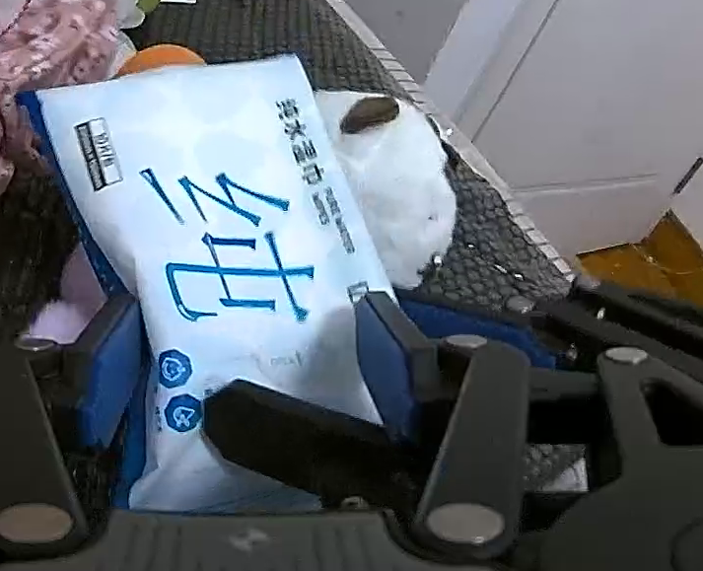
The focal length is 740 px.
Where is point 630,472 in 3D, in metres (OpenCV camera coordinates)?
(0.030, 0.021, 0.073)

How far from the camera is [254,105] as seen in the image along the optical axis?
18.5cm

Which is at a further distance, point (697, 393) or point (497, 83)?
point (497, 83)

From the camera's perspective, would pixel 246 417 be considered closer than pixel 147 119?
Yes

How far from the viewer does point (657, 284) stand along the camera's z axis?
1.614m

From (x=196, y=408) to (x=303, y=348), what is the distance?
28 millimetres

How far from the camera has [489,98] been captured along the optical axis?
0.945m

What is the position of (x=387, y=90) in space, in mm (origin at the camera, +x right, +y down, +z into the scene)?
(22, -108, 402)

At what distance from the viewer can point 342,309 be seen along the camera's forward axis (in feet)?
0.570

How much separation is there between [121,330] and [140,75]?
7.7 centimetres

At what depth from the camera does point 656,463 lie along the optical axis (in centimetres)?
7.4

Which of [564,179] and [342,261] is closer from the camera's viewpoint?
[342,261]

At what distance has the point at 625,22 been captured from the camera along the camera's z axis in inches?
37.61

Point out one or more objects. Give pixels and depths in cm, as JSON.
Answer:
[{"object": "brown ear", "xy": [372, 113], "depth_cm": 24.5}]

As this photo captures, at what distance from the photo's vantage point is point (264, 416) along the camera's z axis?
0.463 feet

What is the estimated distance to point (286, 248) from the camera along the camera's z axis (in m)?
0.173

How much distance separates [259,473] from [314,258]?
0.174ft
